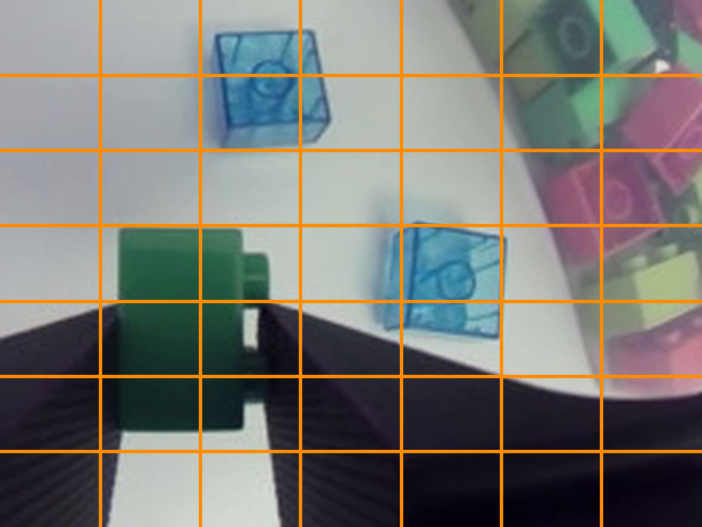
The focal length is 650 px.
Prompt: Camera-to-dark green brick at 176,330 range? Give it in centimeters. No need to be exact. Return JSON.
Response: {"estimate_cm": 10}

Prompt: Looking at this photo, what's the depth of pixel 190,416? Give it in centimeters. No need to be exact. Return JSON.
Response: {"estimate_cm": 10}

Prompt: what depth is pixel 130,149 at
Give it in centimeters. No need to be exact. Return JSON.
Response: {"estimate_cm": 19}

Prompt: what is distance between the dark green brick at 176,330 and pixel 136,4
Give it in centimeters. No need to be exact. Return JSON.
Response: {"estimate_cm": 15}

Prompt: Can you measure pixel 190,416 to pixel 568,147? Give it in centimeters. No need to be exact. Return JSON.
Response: {"estimate_cm": 15}

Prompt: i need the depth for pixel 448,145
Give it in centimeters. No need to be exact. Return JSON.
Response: {"estimate_cm": 23}

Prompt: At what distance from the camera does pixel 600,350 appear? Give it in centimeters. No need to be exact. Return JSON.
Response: {"estimate_cm": 22}

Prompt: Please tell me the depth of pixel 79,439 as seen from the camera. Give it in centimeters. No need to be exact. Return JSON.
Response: {"estimate_cm": 7}

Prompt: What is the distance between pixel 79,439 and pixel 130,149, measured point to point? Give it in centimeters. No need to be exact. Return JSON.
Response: {"estimate_cm": 14}

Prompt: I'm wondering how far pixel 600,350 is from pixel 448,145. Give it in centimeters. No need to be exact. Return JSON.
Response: {"estimate_cm": 9}

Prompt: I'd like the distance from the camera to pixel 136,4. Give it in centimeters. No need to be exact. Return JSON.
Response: {"estimate_cm": 20}

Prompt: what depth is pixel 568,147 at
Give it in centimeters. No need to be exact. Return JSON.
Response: {"estimate_cm": 20}

